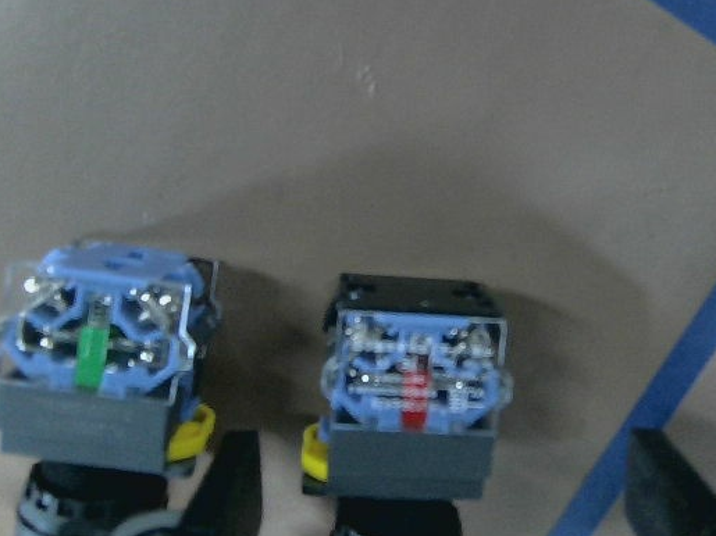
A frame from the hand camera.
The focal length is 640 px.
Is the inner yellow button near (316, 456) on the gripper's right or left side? left
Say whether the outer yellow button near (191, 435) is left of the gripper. Yes.
